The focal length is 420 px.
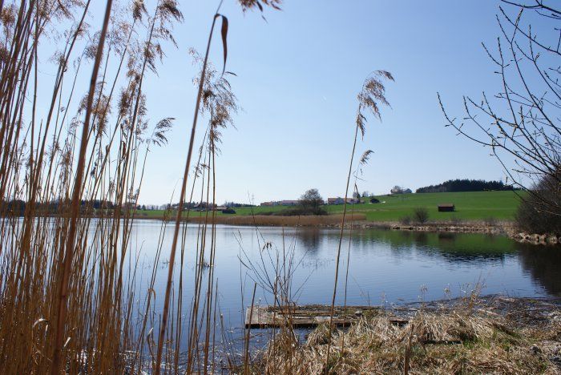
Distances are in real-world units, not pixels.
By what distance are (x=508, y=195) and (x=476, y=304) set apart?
192ft

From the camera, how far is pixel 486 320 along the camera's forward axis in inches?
228

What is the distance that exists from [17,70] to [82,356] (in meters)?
2.53

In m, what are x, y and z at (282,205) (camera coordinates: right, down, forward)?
(0.29, 2.59, 60.88)

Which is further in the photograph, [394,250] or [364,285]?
[394,250]

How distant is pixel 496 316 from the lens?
6676 millimetres

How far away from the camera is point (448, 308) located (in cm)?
748

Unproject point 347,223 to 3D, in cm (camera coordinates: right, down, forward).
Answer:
(701, 374, 4447)

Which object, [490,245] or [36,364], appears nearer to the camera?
[36,364]

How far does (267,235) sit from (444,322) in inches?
937

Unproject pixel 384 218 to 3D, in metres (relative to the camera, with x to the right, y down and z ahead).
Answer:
(12.38, 3.68, 50.59)

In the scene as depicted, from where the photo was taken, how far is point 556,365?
430cm

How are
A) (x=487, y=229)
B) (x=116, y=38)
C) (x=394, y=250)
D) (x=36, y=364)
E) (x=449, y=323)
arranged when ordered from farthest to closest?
1. (x=487, y=229)
2. (x=394, y=250)
3. (x=449, y=323)
4. (x=116, y=38)
5. (x=36, y=364)

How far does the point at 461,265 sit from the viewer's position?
627 inches

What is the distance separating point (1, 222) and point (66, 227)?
2.61 feet

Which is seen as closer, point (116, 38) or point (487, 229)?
point (116, 38)

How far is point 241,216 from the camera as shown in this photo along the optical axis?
4634 cm

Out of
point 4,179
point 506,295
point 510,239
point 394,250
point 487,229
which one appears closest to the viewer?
point 4,179

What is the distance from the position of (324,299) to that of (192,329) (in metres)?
7.98

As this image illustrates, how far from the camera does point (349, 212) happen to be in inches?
1898

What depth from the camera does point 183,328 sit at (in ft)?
23.5

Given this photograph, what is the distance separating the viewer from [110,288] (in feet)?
7.23

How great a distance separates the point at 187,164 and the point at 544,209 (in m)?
3.05
